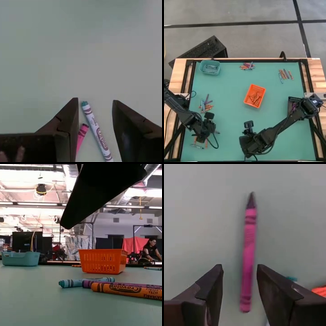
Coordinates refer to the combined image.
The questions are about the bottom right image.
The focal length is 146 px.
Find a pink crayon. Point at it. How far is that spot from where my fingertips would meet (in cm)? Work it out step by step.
Where the fingertips would meet: at (240, 271), depth ≈ 11.0 cm
Pink crayon: at (247, 254), depth ≈ 10.9 cm
Forward = object depth - fingertip depth = 10.9 - 11.0 = -0.1 cm
Right of the fingertips ≈ 0.6 cm
Down from the fingertips ≈ -1.3 cm
Straight-line distance = sqrt(forward^2 + right^2 + down^2) = sqrt((-0.1)^2 + 0.6^2 + (-1.3)^2) = 1.4 cm
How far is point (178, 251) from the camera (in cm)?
11.5
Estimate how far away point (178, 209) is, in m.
0.115
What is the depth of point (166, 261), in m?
0.115
